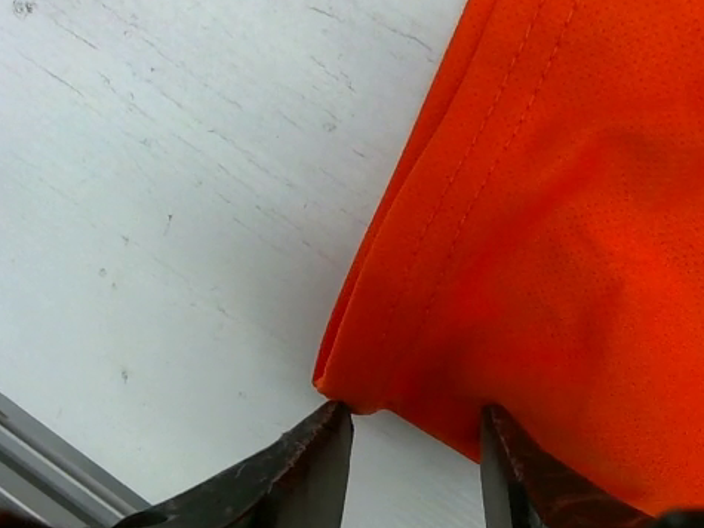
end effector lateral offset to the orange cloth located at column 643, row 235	Right: 0.05m.
